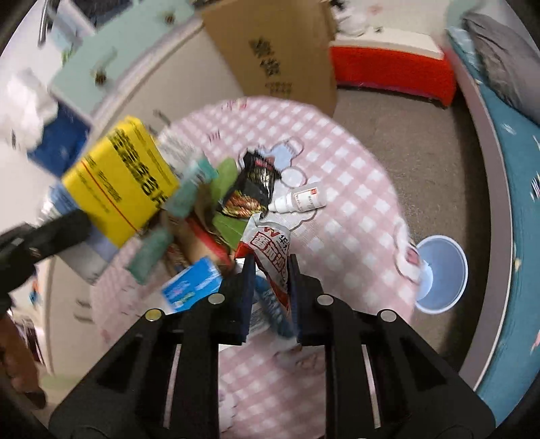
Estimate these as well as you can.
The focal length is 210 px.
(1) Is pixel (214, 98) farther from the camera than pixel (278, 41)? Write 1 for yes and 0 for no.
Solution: 1
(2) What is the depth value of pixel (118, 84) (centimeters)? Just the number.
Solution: 53.8
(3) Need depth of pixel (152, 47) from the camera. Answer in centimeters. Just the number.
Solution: 58.0
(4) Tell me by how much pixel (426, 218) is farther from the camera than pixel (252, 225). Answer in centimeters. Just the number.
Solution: 62.1
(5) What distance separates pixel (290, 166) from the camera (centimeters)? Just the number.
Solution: 23.8
